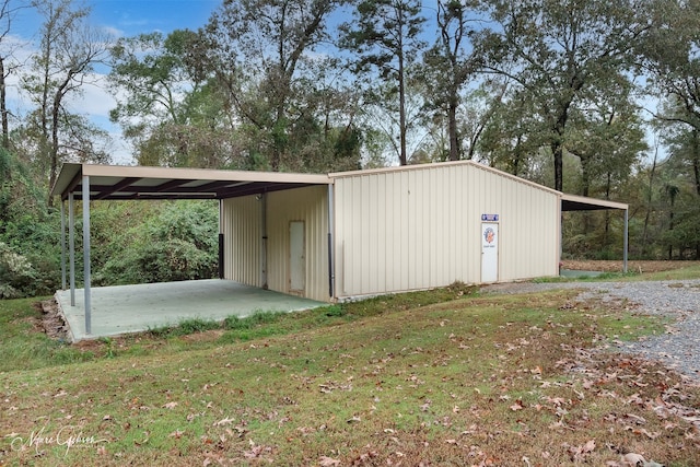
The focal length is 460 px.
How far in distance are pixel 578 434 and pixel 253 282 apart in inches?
403

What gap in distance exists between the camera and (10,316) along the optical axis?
8992 millimetres

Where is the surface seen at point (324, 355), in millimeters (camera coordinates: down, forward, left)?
(1380, 5223, 290)

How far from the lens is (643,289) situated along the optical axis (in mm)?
8328

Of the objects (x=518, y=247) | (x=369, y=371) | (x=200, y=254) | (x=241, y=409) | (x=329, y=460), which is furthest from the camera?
(x=200, y=254)

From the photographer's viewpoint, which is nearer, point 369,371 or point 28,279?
point 369,371

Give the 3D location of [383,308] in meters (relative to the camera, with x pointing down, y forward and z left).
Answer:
(1.41, 8.69, -0.63)

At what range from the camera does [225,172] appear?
775 cm

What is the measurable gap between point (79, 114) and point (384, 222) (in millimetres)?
14529

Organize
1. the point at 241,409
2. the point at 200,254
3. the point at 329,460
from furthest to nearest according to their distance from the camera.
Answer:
1. the point at 200,254
2. the point at 241,409
3. the point at 329,460

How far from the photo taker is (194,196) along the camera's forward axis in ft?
42.7

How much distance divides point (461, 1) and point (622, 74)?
7.96 meters

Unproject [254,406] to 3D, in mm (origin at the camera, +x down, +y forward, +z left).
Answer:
(1378, 3695, 763)

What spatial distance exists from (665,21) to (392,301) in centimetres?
1651

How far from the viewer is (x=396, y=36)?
2266 cm

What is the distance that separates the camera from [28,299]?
1119 cm

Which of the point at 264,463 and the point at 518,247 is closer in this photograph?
the point at 264,463

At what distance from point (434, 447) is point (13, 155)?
15922 mm

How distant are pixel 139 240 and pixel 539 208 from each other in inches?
473

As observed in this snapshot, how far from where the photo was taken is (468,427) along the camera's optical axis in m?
3.10

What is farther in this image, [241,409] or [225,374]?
[225,374]

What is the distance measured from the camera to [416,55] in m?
22.8

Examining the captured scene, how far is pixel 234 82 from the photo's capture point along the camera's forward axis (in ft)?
69.8
